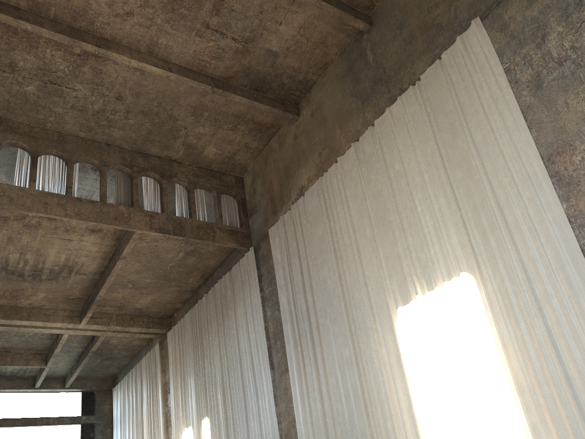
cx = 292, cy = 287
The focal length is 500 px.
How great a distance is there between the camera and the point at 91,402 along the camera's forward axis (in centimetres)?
2738

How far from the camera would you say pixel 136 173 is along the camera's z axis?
14658 mm

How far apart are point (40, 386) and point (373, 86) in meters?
23.0

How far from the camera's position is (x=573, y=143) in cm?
748

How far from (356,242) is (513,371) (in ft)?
15.4

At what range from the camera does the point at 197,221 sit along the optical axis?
1510 centimetres

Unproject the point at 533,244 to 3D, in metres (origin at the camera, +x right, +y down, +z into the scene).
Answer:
(3.69, -0.65, 7.69)

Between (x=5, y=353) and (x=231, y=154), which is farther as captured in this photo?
(x=5, y=353)

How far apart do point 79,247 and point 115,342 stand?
8.71 m

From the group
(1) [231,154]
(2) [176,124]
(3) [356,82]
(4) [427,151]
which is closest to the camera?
(4) [427,151]

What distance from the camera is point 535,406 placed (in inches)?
290

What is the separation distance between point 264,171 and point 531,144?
9.17 m

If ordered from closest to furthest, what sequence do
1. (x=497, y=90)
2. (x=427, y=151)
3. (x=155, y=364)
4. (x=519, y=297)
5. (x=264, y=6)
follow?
(x=519, y=297) < (x=497, y=90) < (x=427, y=151) < (x=264, y=6) < (x=155, y=364)

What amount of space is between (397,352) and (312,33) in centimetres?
798

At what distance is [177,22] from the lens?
11414 millimetres

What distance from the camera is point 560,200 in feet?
24.8

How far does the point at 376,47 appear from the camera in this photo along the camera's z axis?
1164 cm

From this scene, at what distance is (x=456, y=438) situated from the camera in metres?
8.39

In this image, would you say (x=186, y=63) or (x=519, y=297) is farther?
(x=186, y=63)

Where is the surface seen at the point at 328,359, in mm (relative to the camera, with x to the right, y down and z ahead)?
(843, 1681, 11661)

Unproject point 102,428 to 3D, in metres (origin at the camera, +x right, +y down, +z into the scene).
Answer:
(-10.25, 7.61, 27.10)

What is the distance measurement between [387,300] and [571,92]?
471cm

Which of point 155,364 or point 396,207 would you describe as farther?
point 155,364
